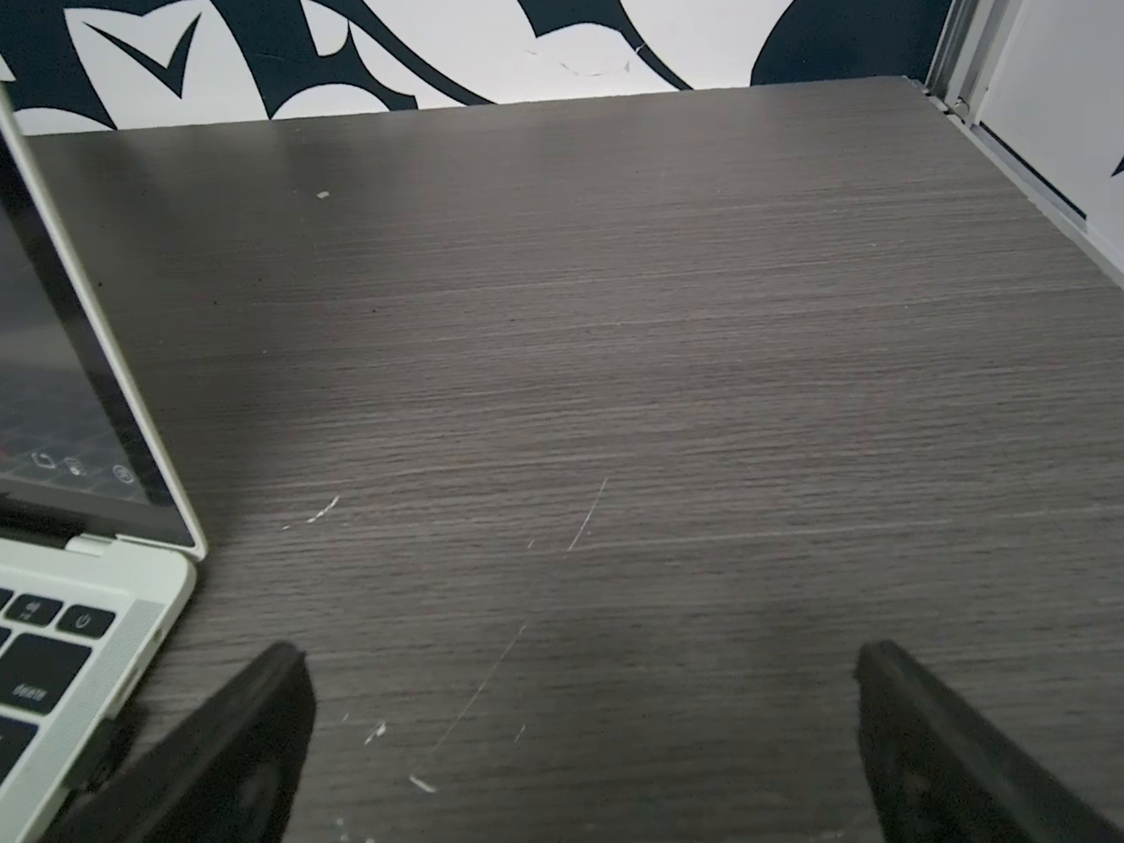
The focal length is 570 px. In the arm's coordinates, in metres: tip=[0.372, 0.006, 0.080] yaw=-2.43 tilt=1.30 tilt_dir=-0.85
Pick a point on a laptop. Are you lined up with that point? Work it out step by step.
Laptop: pixel (8, 539)
Where the gripper would land if it went straight down: (603, 783)
Error right in the picture ~ -0.199 m
Error up in the picture ~ 0.060 m
Picture right, in the arm's axes = (cos(yaw), sin(yaw)) = (cos(-2.43), sin(-2.43)) = (-0.757, -0.653)
Picture up, in the arm's axes = (-sin(yaw), cos(yaw)) = (0.653, -0.757)
Move = error right * picture right + error up * picture up = -0.199 * (-0.757, -0.653) + 0.060 * (0.653, -0.757) = (0.190, 0.085) m
Target = tip + move = (0.372, 0.006) + (0.190, 0.085) = (0.562, 0.091) m
Length of the move = sqrt(0.190**2 + 0.085**2) = 0.208 m
Lined up (within 0.02 m)? 0.208 >= 0.02, so no
